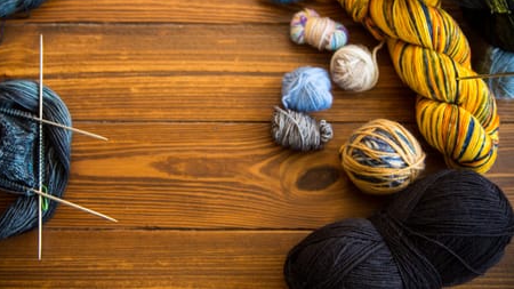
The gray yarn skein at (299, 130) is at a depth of 77 cm.
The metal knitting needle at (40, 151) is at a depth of 76 cm.
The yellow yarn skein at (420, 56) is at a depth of 77 cm.
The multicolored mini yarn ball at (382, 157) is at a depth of 74 cm.
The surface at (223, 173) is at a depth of 79 cm.
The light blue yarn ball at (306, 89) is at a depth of 78 cm.
